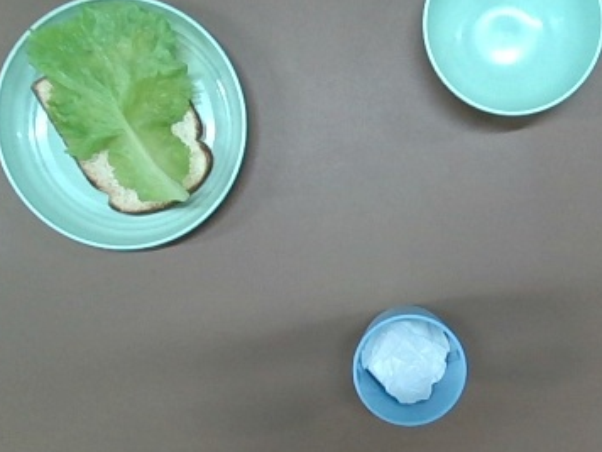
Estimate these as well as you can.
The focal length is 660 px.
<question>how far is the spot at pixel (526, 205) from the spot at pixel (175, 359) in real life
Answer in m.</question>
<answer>0.324 metres.</answer>
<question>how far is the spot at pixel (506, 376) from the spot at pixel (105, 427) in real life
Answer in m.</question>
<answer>0.347 metres.</answer>
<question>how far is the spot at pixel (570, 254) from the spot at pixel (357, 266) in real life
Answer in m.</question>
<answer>0.180 metres.</answer>
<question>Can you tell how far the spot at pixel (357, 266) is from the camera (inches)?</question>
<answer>21.6 inches.</answer>
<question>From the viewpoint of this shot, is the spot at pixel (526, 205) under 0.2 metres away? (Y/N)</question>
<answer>N.</answer>
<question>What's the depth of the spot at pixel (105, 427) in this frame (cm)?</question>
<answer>58.2 centimetres.</answer>
